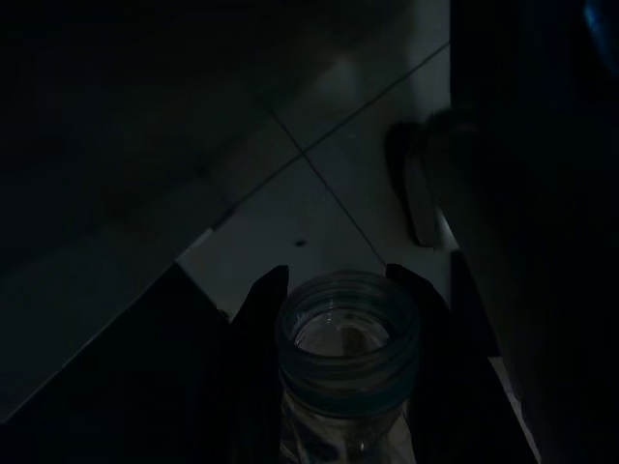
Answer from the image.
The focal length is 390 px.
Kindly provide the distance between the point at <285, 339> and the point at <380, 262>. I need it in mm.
607
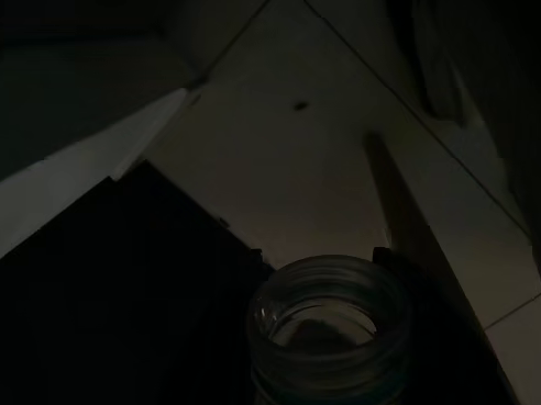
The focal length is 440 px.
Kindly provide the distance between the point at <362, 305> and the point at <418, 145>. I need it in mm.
539
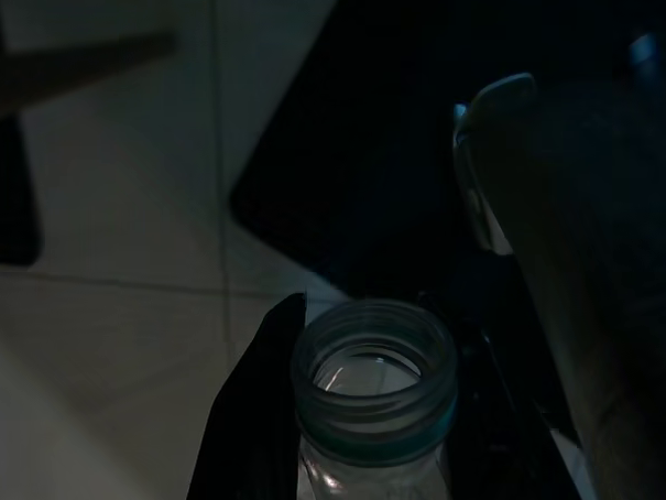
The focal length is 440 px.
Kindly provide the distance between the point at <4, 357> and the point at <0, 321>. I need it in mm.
71
